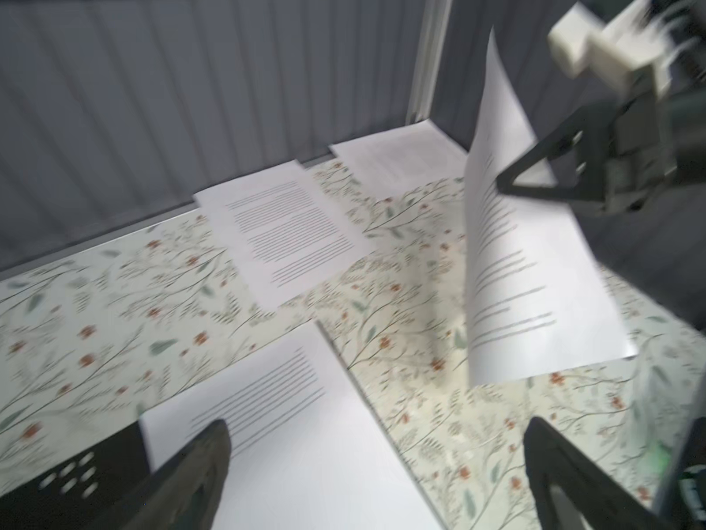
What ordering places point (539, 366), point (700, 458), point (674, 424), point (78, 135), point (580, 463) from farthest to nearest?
1. point (78, 135)
2. point (674, 424)
3. point (700, 458)
4. point (539, 366)
5. point (580, 463)

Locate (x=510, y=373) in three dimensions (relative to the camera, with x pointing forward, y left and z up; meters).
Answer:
(0.220, -0.122, -0.078)

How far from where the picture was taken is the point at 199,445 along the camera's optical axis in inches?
3.28

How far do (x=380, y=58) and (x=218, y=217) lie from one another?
0.461m

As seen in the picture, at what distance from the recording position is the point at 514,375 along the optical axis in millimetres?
217

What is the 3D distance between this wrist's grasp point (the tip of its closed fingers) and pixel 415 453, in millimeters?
288

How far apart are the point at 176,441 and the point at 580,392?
1.616ft

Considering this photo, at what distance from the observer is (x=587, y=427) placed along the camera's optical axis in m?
0.347

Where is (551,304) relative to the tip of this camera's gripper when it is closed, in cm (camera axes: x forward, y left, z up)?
(11.9, -14.3, 2.3)

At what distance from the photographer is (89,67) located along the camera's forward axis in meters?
0.407

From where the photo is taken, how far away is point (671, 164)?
0.480 ft

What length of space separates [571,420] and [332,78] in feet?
2.201

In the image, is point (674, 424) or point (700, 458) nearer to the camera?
point (700, 458)

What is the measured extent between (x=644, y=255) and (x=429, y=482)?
54.3 centimetres

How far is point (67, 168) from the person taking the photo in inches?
18.07

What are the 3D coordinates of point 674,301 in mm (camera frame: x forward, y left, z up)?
(492, -583, -62)

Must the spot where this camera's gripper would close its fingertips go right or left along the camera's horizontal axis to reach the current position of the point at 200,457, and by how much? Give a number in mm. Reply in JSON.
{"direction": "left", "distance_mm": 47}

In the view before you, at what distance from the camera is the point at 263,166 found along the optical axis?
642mm

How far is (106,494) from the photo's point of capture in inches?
12.09

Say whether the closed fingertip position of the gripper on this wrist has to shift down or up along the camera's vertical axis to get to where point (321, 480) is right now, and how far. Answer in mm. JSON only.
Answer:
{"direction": "down", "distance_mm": 159}

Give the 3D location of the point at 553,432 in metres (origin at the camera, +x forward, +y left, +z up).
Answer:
(0.080, -0.057, -0.044)

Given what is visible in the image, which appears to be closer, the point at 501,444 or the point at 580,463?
the point at 580,463

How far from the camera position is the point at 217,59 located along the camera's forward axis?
47.9cm

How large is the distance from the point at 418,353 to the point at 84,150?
0.545 meters

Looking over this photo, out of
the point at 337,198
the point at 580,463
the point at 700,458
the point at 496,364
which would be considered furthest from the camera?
the point at 337,198

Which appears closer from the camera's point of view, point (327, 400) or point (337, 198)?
point (327, 400)

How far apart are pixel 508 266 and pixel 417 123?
668 mm
